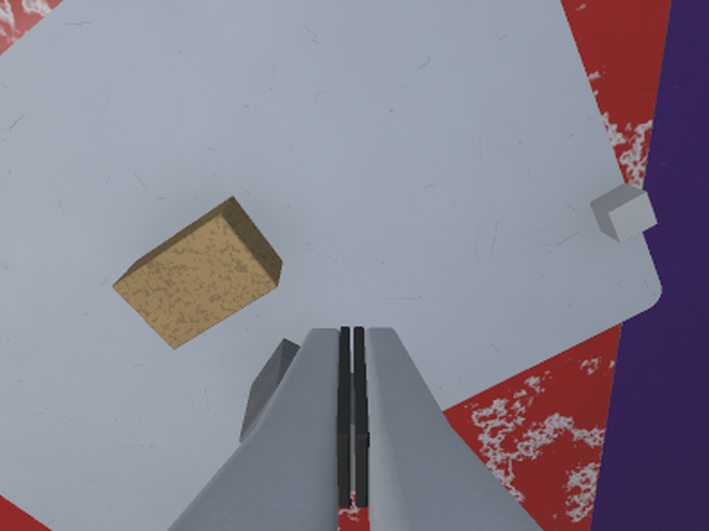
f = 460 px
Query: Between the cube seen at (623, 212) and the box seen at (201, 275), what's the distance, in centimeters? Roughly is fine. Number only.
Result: 22
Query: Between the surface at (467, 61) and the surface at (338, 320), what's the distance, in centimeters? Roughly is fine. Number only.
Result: 15
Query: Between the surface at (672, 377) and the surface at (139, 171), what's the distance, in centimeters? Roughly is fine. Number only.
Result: 170
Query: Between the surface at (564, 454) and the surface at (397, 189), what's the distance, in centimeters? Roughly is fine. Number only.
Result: 24
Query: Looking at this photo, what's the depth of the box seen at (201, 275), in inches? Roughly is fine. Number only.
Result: 9
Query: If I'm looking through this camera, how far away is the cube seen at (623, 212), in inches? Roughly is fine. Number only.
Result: 9
